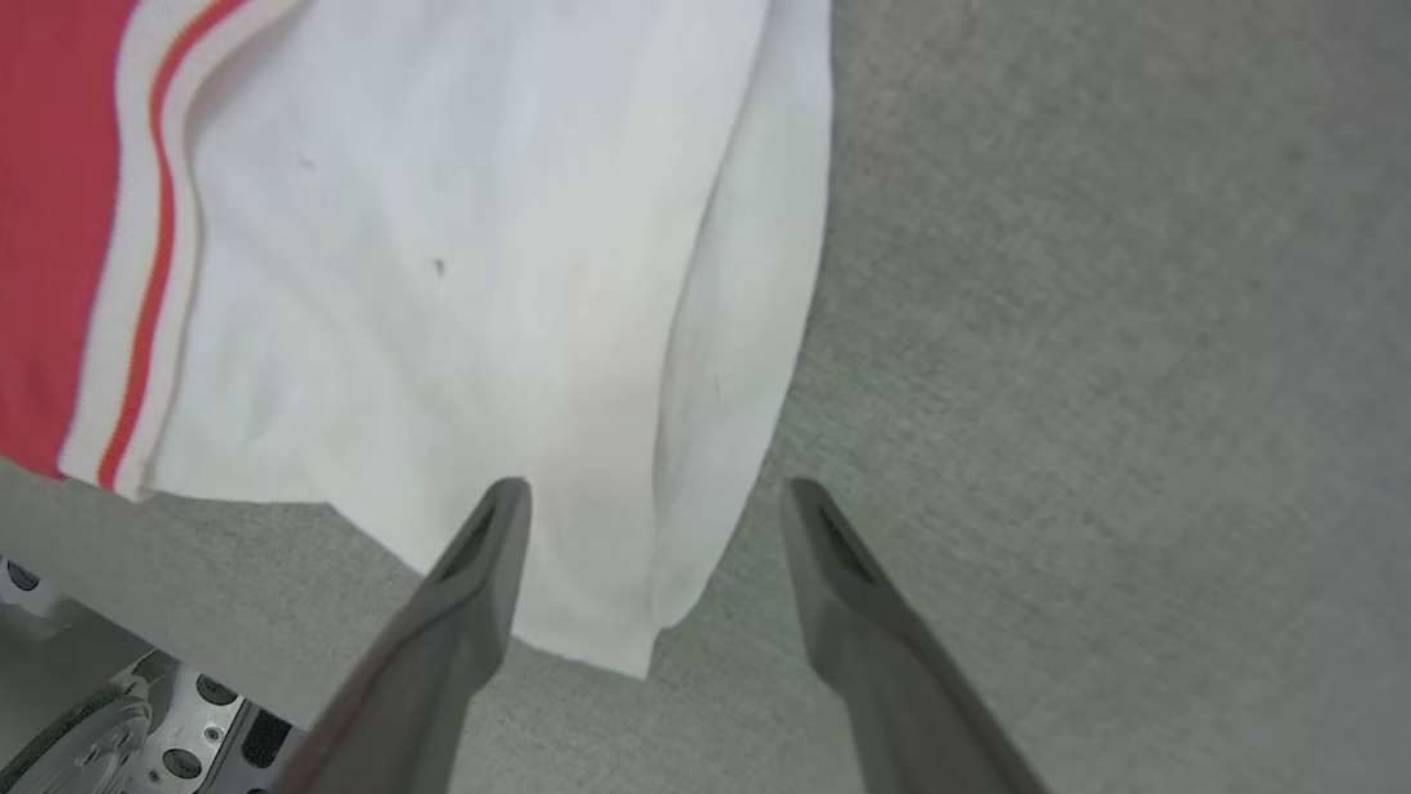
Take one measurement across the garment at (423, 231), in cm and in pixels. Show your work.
True size: about 12.9 cm
Edges: (118, 123), (793, 363)
Size in pixels = sqrt((793 - 118)^2 + (363 - 123)^2) = 716 px
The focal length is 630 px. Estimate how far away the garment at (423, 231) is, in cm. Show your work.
Distance from the camera = focal length * true size / size in pixels = 630 * 12.9 / 716 = 11.4 cm
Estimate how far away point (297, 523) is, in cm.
13.8
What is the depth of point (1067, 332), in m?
0.11
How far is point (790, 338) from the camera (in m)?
0.12
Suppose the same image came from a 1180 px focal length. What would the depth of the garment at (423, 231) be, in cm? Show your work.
Distance from the camera = focal length * true size / size in pixels = 1180 * 12.9 / 716 = 21.3 cm
